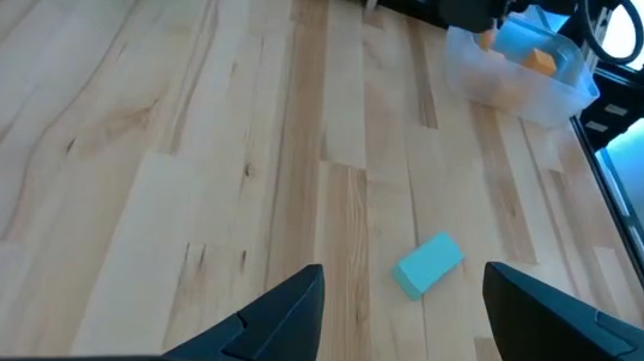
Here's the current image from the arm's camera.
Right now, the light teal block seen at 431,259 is 0.208 m from the gripper tips.
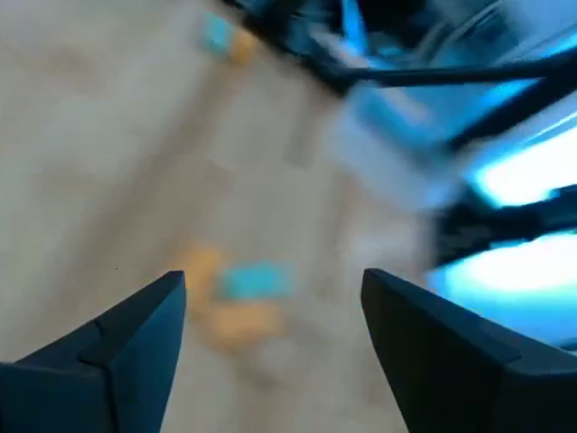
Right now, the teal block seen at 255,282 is 0.250 m from the gripper tips.
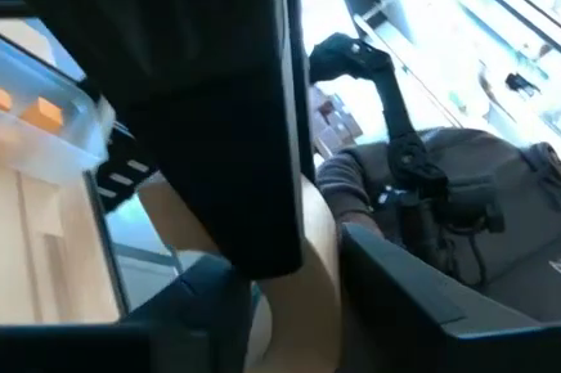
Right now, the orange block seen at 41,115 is 0.434 m from the gripper tips.
